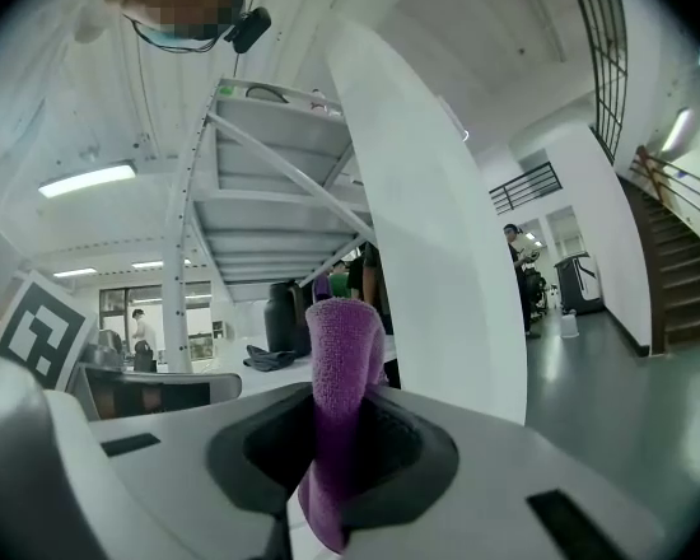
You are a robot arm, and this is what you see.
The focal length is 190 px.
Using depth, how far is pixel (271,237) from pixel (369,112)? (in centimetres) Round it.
I get 49 centimetres.
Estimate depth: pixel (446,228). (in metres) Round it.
I'd say 0.31 metres.
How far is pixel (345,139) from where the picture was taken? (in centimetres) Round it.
Around 71 centimetres.
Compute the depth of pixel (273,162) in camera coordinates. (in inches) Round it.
Close to 16 inches.
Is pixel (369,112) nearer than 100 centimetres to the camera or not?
yes
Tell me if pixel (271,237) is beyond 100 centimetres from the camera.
no
